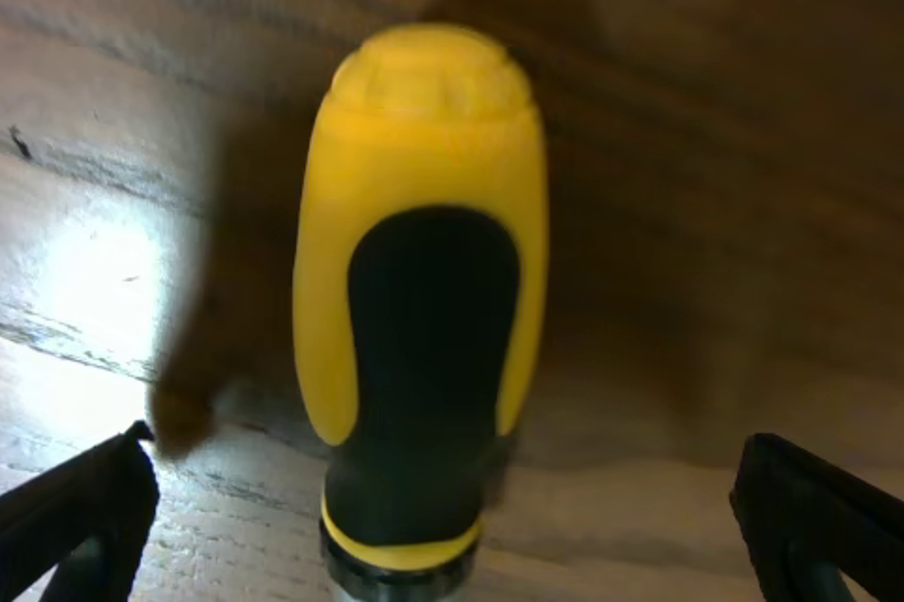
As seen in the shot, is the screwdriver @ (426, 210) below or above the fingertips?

Above

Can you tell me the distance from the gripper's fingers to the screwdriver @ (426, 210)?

About 5.2 cm

